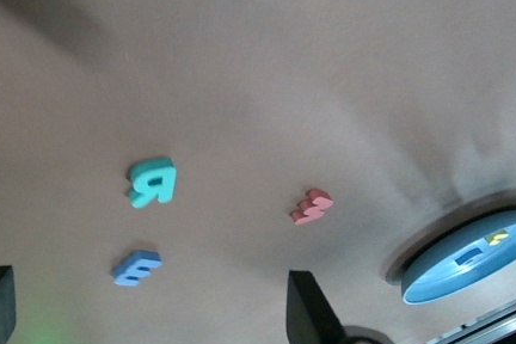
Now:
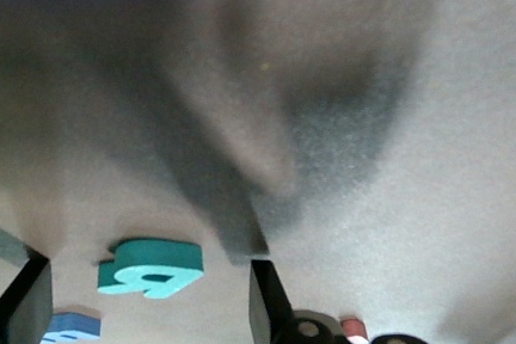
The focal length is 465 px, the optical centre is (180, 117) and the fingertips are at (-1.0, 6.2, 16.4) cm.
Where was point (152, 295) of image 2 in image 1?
[163, 199]
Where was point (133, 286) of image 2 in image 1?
[148, 194]
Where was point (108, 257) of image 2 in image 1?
[129, 185]
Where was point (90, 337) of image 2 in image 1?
[156, 264]
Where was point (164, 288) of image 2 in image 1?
[164, 190]
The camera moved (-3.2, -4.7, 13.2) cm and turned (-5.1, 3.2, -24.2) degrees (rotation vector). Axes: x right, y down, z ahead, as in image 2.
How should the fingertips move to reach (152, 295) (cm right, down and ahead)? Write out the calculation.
In image 1: (163, 199)
Lens distortion: small
Without the rotation = (163, 199) rotated by (5.1, -3.2, 24.2) degrees = (115, 139)
Parallax in y = 139 - 295 = -156 px
Pixels from centre = 139 - 117 = 22 px
Depth = (focal length · move down - pixels from centre · move ahead) / parallax = (465 · (-4.7) - 22 · 13.2) / (-156) = (-2185.5 - 290.4) / (-156) = -2475.9 / (-156) = 15.9 cm
Right of the camera = (x - centre x) · depth / focal length = (152 - 180) · 15.9 / 465 = -1.0 cm
Down from the camera = (y - centre y) · depth / focal length = (295 - 117) · 15.9 / 465 = 6.1 cm
From the fingertips = (right, down, depth) - fingertips = (-1.0, 6.1, 15.9) - (-1.0, 6.2, 16.4) = (0.0, -0.1, -0.5) cm
Between the fingers? yes
